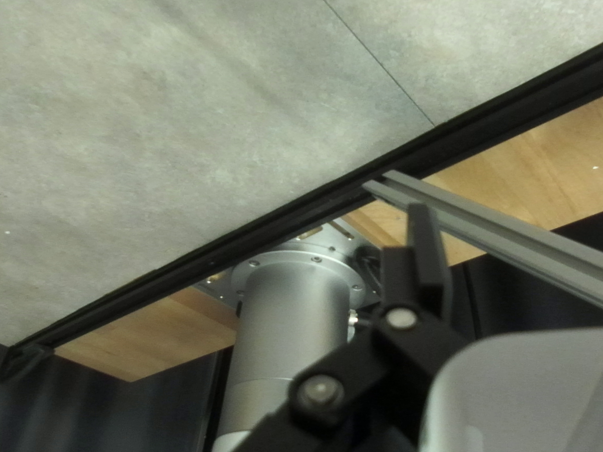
What distance is pixel <198, 328> from the camera at? Answer in a sentence. -> Pixel <198, 328> has a depth from the camera of 60.7 cm.
What distance separates pixel <207, 200> from the camera? Answer in a sentence. -> The camera is separated from pixel <207, 200> by 42.9 cm.
From the camera's point of view, which is nearer: pixel <394, 4> or pixel <364, 181>? Answer in a sentence. -> From the camera's viewpoint, the closer of pixel <394, 4> and pixel <364, 181> is pixel <394, 4>.
